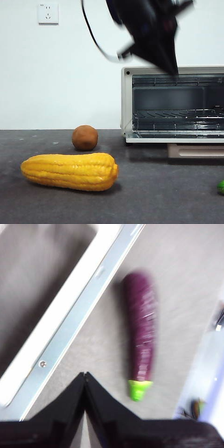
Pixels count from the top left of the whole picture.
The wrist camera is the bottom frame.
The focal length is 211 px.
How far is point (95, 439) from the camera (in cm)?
8.9
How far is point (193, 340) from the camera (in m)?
0.336
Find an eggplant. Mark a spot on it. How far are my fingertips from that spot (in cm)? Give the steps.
Where the fingertips would meet: pixel (85, 387), depth ≈ 12.3 cm
Eggplant: pixel (140, 333), depth ≈ 27.5 cm
Forward = object depth − fingertip depth = 27.5 − 12.3 = 15.2 cm
Right of the fingertips ≈ 7.2 cm
Down from the fingertips ≈ -3.3 cm
Total distance = √(forward² + right² + down²) = √(15.2² + 7.2² + (-3.3)²) = 17.1 cm
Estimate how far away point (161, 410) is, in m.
0.311
